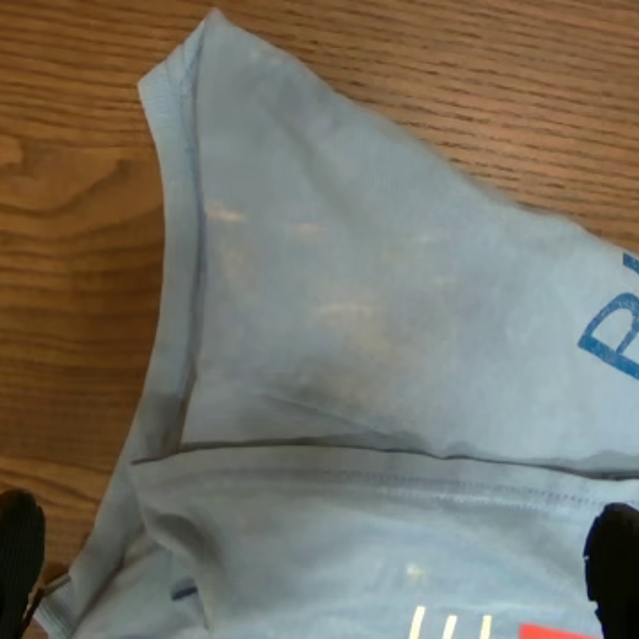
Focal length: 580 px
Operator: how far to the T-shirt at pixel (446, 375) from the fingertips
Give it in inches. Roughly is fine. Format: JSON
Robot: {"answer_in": 5}
